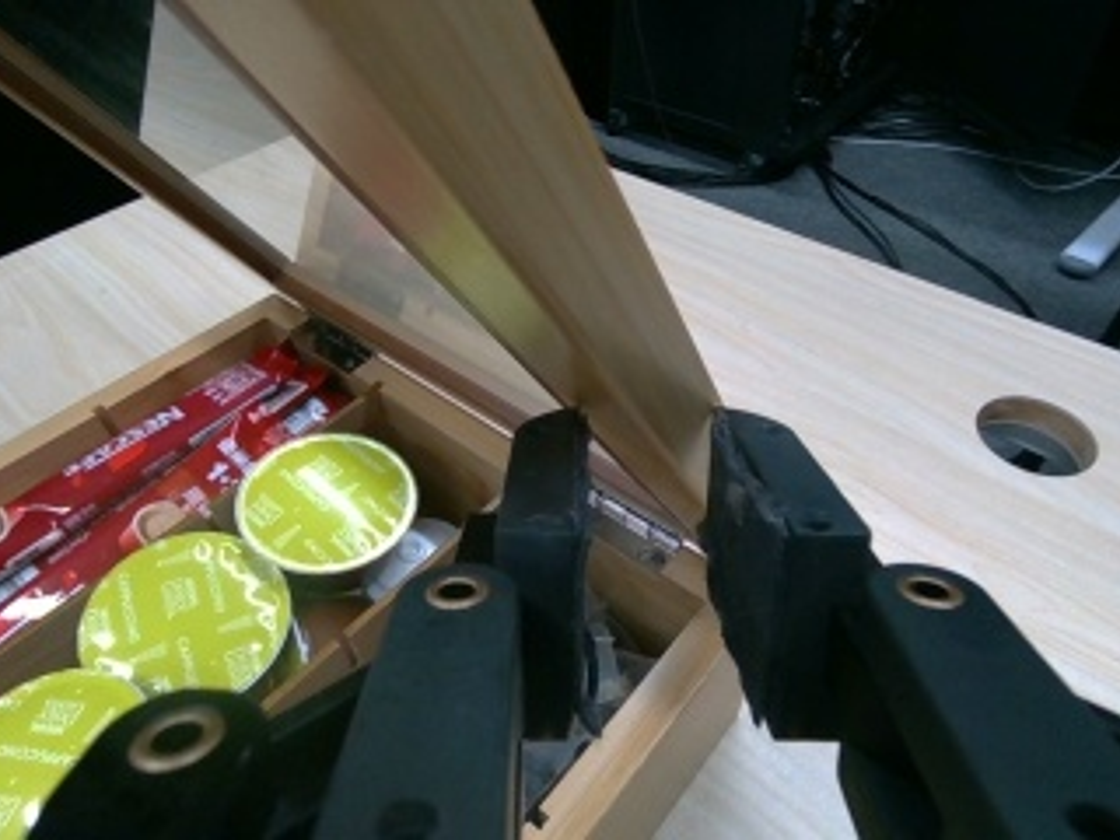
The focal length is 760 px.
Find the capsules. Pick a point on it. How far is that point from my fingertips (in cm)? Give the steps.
Where the fingertips would meet: at (639, 463), depth ~ 11.2 cm
Capsules: at (327, 502), depth ~ 23.0 cm
Forward = object depth - fingertip depth = 23.0 - 11.2 = 11.8 cm
Right of the fingertips ~ -8.5 cm
Down from the fingertips ~ 1.9 cm
Total distance = sqrt(forward**2 + right**2 + down**2) = sqrt(11.8**2 + (-8.5)**2 + 1.9**2) = 14.7 cm
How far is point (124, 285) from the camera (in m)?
0.451
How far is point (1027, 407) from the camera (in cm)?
35.7
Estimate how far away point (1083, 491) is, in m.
0.316
